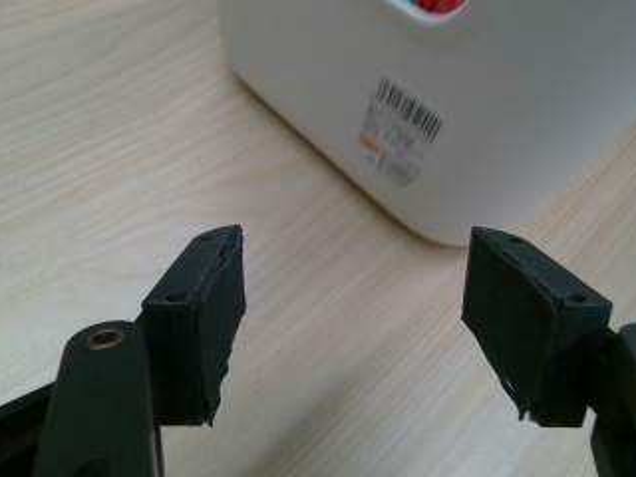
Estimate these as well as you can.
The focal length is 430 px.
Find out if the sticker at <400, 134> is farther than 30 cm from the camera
No.
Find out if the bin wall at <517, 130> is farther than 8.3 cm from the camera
Yes.
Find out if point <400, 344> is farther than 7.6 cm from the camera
Yes.
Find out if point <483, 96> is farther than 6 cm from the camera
Yes.
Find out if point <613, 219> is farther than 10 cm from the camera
Yes.
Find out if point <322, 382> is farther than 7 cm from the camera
Yes.
